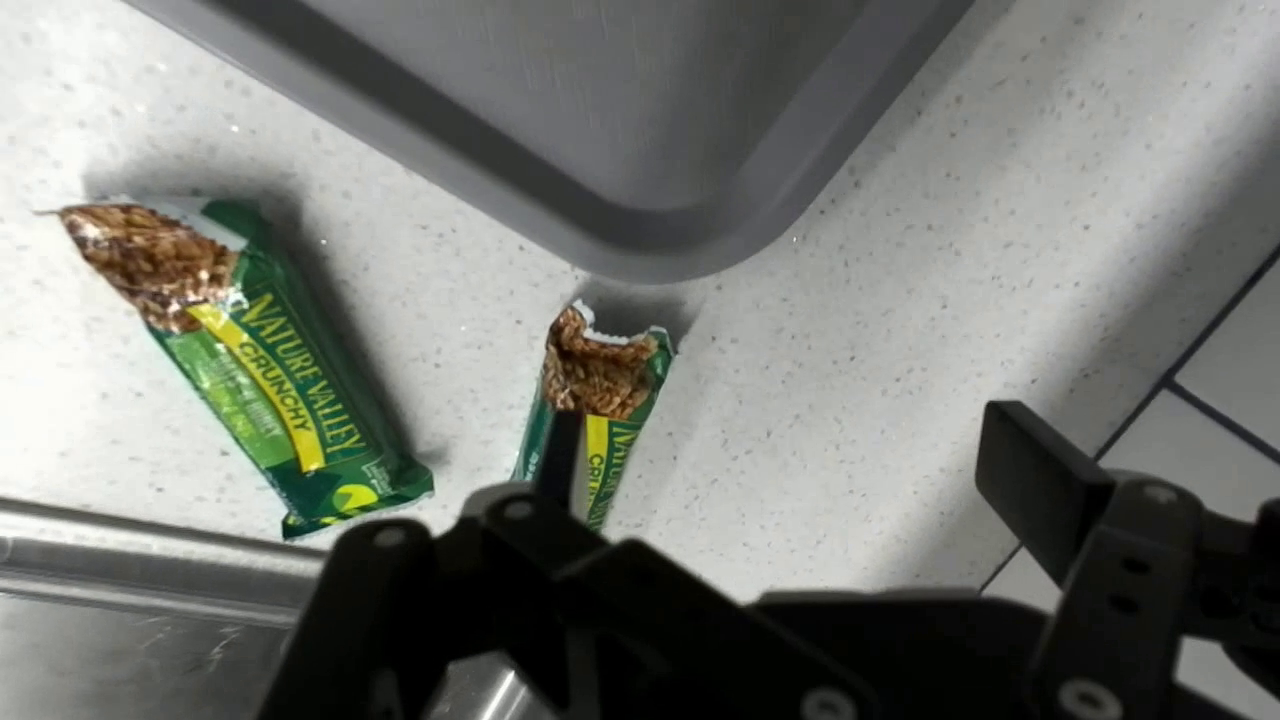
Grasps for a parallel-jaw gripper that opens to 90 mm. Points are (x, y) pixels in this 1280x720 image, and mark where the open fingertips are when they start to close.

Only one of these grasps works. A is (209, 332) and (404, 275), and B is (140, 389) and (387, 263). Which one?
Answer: B

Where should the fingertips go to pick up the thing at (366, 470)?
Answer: [[171, 389], [397, 338]]

